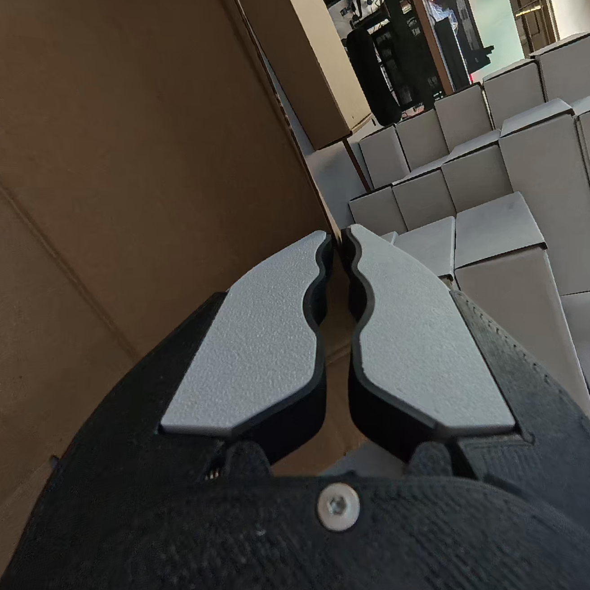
lens-to-spot at pixel 139,144 distance: 0.13 m.
the spot at pixel 281,90 camera depth: 0.32 m.
the spot at pixel 317,51 depth from viewpoint: 0.30 m.
the spot at pixel 371,2 distance from viewpoint: 4.29 m.
the spot at pixel 128,290 camera range: 0.15 m.
the spot at pixel 142,324 camera depth: 0.16 m.
depth reading for the spot at pixel 169,12: 0.12 m.
